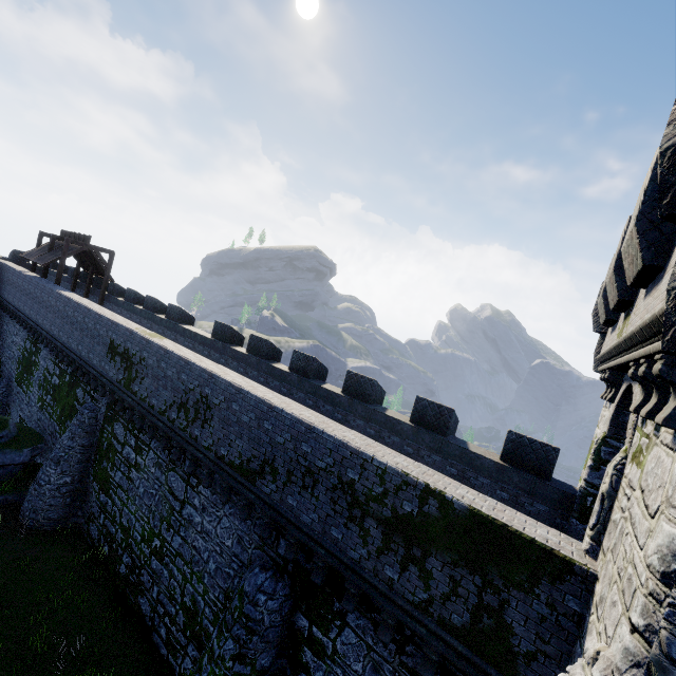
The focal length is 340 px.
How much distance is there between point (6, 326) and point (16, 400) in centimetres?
742

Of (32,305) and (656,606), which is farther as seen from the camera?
(32,305)

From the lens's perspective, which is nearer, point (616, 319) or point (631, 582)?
point (631, 582)

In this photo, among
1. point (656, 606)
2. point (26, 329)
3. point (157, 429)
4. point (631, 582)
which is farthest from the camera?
point (26, 329)

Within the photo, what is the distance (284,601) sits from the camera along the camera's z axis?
9.11 meters

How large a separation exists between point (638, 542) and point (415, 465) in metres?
4.28

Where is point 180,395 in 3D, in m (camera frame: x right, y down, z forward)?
(-5.74, 2.09, 12.29)

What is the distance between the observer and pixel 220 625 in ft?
30.9

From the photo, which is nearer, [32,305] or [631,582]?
[631,582]

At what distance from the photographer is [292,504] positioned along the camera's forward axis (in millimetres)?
8969

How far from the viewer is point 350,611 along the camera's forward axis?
8055 mm

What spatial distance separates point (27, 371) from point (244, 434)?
894 inches

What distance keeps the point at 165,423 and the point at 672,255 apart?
14144mm

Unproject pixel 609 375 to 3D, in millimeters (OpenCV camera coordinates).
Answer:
(7217, 995, 8969)

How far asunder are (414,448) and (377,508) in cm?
410

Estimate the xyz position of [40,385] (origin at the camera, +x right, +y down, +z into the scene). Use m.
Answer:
(-19.06, 3.01, 21.67)

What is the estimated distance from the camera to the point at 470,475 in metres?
10.3

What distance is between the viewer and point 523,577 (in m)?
5.98

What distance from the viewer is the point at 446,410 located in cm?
1119

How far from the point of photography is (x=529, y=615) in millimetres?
5875

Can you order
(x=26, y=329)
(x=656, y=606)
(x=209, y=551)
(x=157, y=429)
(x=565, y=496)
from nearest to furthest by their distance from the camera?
(x=656, y=606) < (x=565, y=496) < (x=209, y=551) < (x=157, y=429) < (x=26, y=329)

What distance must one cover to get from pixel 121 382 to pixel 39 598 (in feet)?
27.2

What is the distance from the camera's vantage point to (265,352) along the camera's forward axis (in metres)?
16.2
